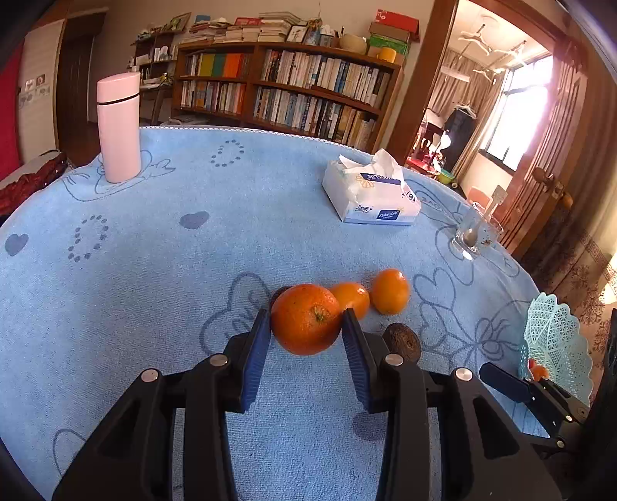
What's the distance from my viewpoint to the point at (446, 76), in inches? 120.8 inches from the camera.
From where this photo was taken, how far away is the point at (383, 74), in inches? The depth is 34.4 inches.
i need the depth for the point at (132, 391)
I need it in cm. Estimated at 5.2 centimeters.
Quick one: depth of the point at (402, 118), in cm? It's 109.8 centimeters away.
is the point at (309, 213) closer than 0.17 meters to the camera No
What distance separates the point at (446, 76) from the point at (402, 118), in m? About 4.056 meters, straight-line.
